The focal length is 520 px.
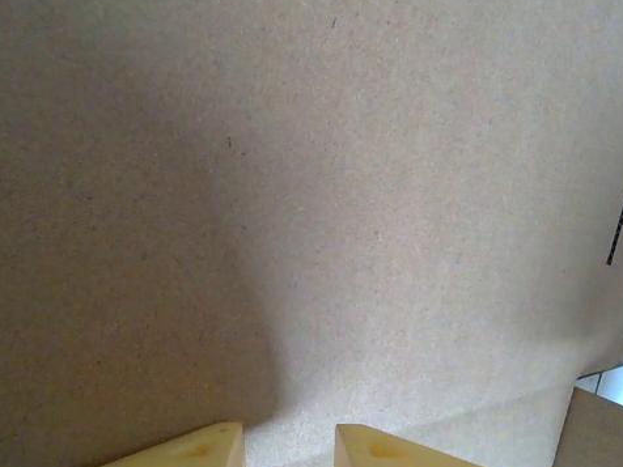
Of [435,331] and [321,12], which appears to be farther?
[435,331]

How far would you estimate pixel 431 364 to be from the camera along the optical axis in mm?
139

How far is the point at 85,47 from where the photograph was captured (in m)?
0.06

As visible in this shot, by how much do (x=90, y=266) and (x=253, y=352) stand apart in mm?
35

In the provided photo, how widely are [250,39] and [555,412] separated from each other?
0.686 feet

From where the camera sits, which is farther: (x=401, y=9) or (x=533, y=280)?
(x=533, y=280)

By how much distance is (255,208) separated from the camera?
0.09 meters

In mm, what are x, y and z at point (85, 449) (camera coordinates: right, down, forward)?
(-33, 32, 73)

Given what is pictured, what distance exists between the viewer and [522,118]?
0.15m

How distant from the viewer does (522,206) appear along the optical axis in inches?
6.23

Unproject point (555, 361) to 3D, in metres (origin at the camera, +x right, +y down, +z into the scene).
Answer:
(0.096, 0.051, 0.207)

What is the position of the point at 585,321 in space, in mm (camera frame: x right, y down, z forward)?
(115, 37, 223)

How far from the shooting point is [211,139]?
79mm

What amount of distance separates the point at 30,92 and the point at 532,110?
0.434ft

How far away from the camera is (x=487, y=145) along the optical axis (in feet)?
0.45

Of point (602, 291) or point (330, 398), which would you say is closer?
point (330, 398)

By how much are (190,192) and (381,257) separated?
0.05 meters

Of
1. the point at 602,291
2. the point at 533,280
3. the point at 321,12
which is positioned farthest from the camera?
the point at 602,291

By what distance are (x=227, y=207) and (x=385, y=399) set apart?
0.07 meters

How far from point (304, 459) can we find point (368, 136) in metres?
0.07

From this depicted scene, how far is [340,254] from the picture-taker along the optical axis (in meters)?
0.10

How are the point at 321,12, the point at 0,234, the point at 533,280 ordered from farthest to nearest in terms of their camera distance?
the point at 533,280, the point at 321,12, the point at 0,234

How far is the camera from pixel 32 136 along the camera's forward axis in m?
0.06
